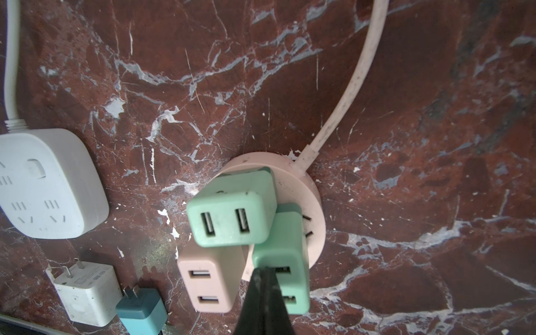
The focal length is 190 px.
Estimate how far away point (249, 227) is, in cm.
9.0
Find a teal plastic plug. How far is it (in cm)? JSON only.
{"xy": [231, 211], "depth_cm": 8.9}
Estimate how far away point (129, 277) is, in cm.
23.4
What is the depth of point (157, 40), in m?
0.142
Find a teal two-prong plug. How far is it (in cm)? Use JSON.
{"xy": [140, 308], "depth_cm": 20.8}
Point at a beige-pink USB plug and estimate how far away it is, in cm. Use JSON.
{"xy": [211, 268], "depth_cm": 10.0}
